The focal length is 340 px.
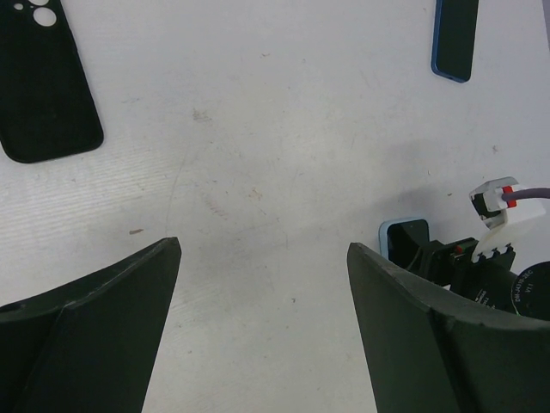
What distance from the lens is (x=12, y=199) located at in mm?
280

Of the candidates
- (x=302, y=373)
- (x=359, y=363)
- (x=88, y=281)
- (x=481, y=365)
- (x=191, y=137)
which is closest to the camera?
(x=481, y=365)

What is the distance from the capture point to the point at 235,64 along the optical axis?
0.354 meters

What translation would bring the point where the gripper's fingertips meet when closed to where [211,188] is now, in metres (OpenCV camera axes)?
(-0.058, -0.040, 0.197)

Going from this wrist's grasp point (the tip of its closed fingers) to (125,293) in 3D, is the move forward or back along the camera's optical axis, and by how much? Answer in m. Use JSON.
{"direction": "back", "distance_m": 0.050}

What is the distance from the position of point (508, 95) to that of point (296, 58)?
37.7 centimetres

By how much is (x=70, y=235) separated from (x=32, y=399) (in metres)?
0.266

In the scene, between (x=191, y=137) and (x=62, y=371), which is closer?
(x=62, y=371)

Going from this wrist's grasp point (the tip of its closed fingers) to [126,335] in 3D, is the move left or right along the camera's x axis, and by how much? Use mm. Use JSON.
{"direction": "left", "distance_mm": 39}

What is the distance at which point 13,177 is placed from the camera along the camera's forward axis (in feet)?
0.919

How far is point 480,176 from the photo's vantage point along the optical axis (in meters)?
0.505

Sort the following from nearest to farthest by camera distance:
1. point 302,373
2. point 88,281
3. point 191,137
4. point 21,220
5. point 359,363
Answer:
point 88,281
point 21,220
point 191,137
point 302,373
point 359,363

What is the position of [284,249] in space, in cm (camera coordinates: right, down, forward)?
(1.3, 4.3, 37.9)

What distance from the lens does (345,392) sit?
41.3cm

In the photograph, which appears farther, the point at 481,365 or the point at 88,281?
the point at 88,281

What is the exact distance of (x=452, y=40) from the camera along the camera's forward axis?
18.45 inches

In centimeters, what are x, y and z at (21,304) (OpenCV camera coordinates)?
(-6.0, 2.2, 8.0)

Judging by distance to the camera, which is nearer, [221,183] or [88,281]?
[88,281]

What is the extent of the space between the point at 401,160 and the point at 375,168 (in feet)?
0.147

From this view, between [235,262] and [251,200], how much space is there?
0.068 m

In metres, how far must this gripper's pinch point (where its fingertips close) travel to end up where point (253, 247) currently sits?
0.216

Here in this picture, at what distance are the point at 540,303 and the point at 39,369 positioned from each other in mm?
296

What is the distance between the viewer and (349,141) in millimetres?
411

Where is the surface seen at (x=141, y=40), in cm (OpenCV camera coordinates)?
(-12.5, -16.1, 31.8)

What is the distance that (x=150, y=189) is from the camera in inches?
12.72

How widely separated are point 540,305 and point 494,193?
0.100 meters

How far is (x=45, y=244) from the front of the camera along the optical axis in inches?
11.40
